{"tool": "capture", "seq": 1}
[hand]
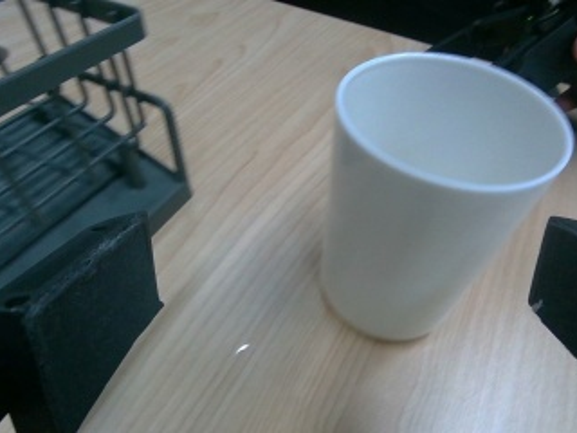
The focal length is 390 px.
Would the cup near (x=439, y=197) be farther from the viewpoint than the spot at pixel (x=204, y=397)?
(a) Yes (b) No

b

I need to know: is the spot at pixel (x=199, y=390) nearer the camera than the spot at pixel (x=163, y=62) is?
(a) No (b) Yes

b

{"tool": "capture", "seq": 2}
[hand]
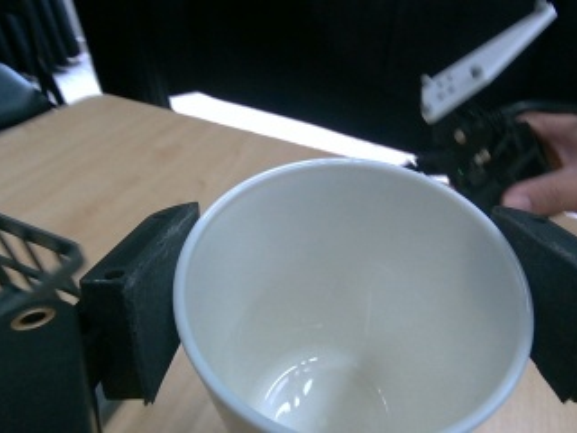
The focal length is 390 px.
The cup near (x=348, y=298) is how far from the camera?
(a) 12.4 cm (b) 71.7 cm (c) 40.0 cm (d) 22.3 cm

a

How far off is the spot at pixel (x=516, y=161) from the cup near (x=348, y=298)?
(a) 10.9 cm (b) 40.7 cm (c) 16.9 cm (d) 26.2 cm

c

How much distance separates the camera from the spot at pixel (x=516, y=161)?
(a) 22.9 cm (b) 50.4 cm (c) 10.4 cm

a

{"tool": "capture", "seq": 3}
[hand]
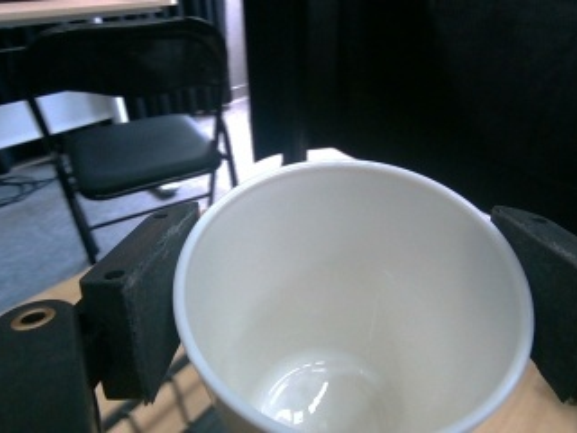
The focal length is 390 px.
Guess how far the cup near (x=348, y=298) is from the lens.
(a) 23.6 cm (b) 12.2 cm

b

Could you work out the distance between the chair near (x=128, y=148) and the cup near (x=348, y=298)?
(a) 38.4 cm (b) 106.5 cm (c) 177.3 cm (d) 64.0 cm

b

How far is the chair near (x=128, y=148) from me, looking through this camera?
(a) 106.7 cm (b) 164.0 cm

a

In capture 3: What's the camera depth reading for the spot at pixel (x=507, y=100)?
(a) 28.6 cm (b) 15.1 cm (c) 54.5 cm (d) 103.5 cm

d

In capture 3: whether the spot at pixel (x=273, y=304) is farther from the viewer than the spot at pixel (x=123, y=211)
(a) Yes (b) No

b

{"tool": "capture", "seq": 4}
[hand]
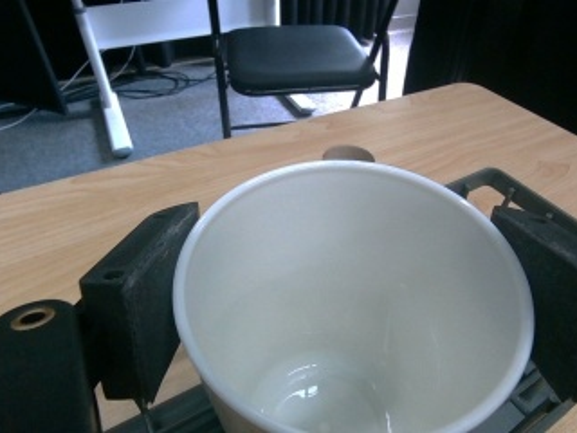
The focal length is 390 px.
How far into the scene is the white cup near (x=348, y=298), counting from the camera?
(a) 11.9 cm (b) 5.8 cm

a

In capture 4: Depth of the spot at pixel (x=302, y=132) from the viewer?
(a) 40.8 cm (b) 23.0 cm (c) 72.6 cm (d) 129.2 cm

a

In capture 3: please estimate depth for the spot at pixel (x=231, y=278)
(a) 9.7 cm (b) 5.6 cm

a

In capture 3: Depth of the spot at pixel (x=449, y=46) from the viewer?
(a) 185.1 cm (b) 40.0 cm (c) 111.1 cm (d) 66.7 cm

c

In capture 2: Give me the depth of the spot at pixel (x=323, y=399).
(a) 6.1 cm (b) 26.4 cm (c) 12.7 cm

c

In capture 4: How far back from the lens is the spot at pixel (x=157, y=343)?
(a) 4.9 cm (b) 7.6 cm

b

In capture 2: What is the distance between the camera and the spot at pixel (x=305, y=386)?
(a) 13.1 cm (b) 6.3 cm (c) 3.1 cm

a

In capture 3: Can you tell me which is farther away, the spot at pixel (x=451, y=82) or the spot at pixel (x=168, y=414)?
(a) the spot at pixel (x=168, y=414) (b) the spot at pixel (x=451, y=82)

b

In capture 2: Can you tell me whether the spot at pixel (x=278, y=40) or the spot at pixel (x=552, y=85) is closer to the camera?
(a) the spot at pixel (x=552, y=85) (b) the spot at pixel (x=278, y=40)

a

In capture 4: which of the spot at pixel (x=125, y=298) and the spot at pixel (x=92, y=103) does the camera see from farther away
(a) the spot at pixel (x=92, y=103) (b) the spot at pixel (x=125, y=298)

a

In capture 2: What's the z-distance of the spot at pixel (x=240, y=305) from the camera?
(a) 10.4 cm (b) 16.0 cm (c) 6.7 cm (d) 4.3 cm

a

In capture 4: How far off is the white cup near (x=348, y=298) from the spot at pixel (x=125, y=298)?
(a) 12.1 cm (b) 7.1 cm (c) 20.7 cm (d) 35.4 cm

b

